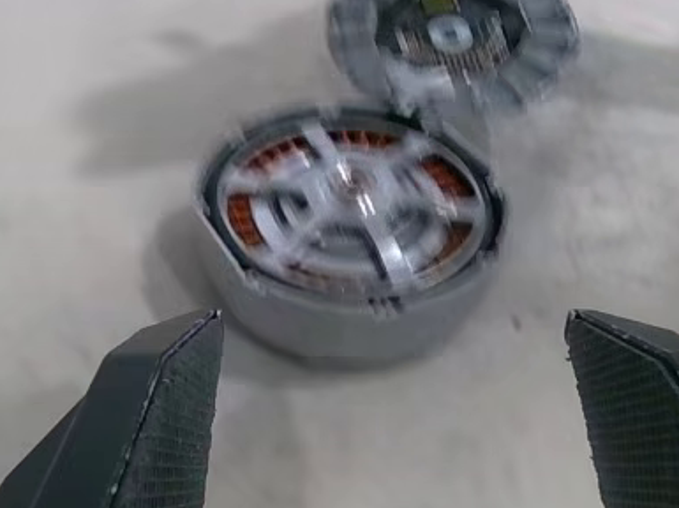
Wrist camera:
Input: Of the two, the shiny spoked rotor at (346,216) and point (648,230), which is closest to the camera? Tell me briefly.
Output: The shiny spoked rotor at (346,216) is closest.
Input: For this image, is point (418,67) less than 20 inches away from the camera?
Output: yes
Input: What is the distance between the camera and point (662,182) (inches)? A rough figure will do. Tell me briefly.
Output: I'd say 11 inches.
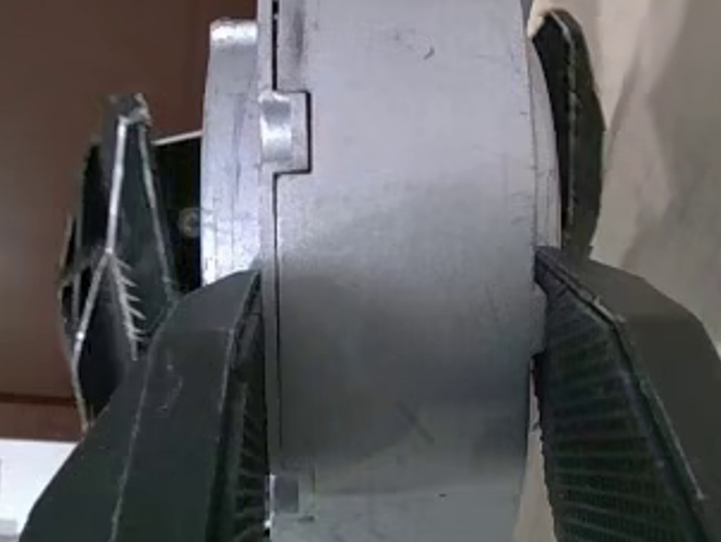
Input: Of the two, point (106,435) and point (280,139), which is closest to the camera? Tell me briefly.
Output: Point (106,435) is closest.
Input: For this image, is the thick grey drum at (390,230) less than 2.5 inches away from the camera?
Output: no
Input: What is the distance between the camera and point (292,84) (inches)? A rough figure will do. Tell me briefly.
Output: I'd say 4 inches.
